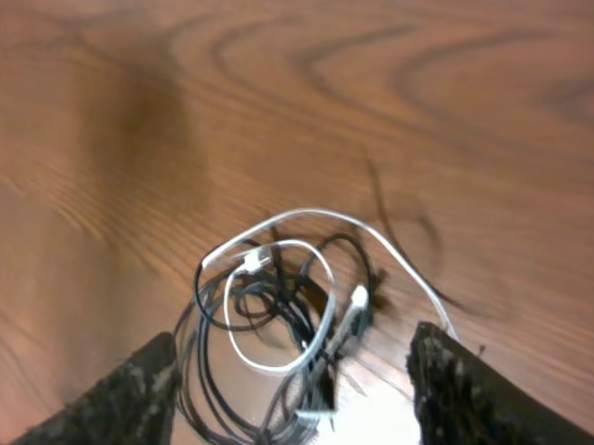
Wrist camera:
camera to the spot at (538, 236) distance pls
Give it in centimeters. Tell me briefly.
It's about 26.2 centimetres away.

camera to the spot at (562, 110) distance pls
Give it in centimeters. Tell me briefly.
It's about 25.9 centimetres away.

camera to the spot at (295, 98) distance pls
Give it in centimeters. Tell me briefly.
It's about 36.1 centimetres away.

camera to the spot at (313, 402) distance pls
Give it in centimeters. Tell me briefly.
It's about 33.0 centimetres away.

camera to the spot at (406, 245) distance pls
Give it in centimeters. Tell me briefly.
It's about 30.5 centimetres away.

camera to the spot at (323, 297) distance pls
Give it in centimeters. Tell me briefly.
It's about 33.8 centimetres away.

